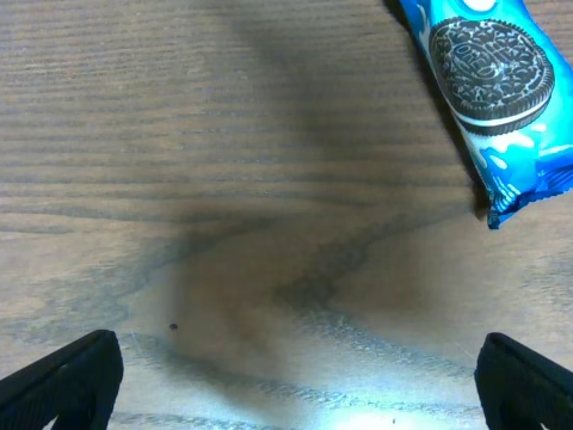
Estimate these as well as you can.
**Question:** Please identify which of the surface at (x=96, y=30) and the surface at (x=326, y=315) is nearest the camera.
**Answer:** the surface at (x=326, y=315)

**Question:** What's the depth to the surface at (x=482, y=29)? (in centimeters)
**Answer:** 12.7 cm

**Question:** How far away does the surface at (x=305, y=357) sit from the point where this was shot? (in centimeters)
**Answer:** 15.6 cm

**Question:** distance camera the surface at (x=16, y=313)
(in centimeters)
**Answer:** 16.7 cm

**Question:** Find the depth of the surface at (x=122, y=237). (in centimeters)
**Answer:** 16.9 cm

